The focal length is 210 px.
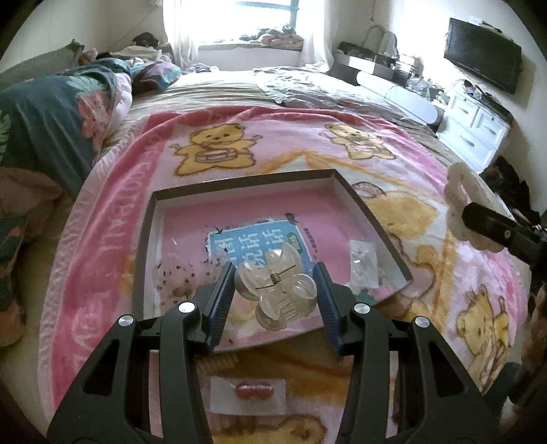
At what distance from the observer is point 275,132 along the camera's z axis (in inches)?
19.91

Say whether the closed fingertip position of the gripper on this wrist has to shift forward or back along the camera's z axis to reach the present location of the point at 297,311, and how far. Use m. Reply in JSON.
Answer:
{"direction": "back", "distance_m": 0.030}

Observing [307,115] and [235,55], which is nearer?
[307,115]

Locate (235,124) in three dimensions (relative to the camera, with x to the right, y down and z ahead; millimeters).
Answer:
(-98, -247, 516)

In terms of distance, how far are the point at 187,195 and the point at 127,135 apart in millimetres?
336

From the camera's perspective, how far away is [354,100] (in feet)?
2.652

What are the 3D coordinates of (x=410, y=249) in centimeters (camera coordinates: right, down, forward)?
(22.1, 5.1, 28.4)

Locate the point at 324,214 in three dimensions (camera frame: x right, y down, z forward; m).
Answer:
(0.081, -0.005, 0.319)

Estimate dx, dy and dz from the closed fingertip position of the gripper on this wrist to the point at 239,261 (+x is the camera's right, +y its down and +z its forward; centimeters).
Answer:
(-4.0, 1.9, 11.8)

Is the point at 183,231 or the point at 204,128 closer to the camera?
the point at 183,231

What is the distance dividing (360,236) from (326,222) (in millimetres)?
55

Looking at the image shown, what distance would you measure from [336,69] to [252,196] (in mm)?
2748

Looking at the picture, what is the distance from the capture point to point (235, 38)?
6.384 ft

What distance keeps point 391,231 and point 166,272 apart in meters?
0.328

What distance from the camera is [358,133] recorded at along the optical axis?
56.9 centimetres

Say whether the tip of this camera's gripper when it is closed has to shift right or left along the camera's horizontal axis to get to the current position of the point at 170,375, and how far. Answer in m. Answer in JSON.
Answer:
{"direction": "left", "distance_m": 0.029}

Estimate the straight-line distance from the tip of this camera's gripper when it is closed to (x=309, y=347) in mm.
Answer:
119

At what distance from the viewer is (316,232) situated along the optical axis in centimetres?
29.1

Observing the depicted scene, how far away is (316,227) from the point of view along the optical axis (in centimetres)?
29.9

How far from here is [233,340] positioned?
170mm

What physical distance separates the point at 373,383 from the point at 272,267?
0.075 m

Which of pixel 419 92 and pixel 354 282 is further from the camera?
pixel 419 92

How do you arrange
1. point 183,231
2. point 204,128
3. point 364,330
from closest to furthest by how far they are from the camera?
point 364,330
point 183,231
point 204,128

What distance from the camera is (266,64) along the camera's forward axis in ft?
7.168

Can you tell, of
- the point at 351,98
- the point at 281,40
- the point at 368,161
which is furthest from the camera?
the point at 281,40

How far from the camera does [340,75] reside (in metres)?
2.119

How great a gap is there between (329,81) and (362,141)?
40.22 inches
